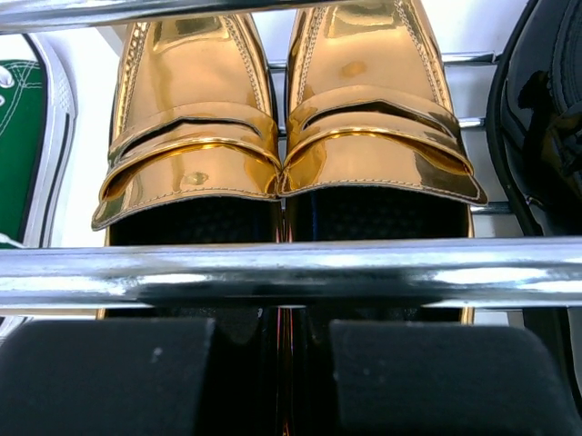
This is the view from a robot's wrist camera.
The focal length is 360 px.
The scene depth at the gold loafers located at [364, 127] is 0.160m.
Measured from the camera, the chrome rod located at [291, 272] is 0.084m away.
Depth-wise, the point at [330, 17] exceeds the point at [185, 138] by 0.048m.
The point at [173, 273] is at a depth of 0.085m.
